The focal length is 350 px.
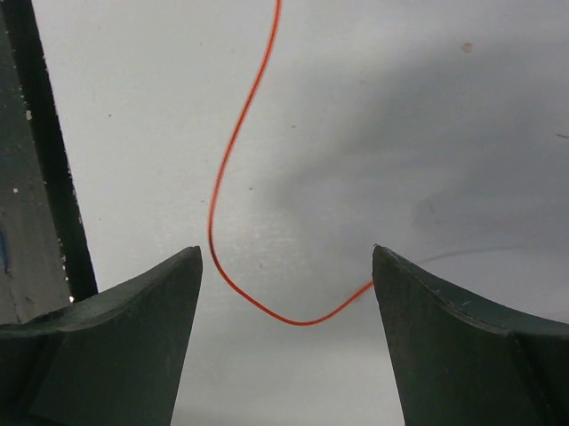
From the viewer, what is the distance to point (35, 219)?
0.258 m

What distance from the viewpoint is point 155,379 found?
0.324 ft

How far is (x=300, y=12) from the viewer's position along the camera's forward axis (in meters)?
0.174

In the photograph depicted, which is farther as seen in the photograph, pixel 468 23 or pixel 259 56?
pixel 259 56

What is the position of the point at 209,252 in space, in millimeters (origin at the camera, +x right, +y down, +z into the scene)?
(-50, 23, 218)

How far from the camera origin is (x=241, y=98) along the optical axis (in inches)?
7.59

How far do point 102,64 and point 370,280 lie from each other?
210 mm

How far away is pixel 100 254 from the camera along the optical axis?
248mm

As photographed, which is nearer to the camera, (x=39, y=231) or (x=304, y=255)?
(x=304, y=255)

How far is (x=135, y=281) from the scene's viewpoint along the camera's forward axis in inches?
4.06

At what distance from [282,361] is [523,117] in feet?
0.607

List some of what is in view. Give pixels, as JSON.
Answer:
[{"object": "cables", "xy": [226, 159]}]

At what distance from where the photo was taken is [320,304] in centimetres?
20.2

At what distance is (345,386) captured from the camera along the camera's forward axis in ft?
0.677

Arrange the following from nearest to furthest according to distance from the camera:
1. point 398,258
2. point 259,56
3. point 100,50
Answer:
point 398,258 < point 259,56 < point 100,50

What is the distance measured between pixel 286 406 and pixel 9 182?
258 millimetres

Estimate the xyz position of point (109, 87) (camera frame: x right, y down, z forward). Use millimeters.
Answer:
(-113, -81, 219)

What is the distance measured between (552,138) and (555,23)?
0.047 meters
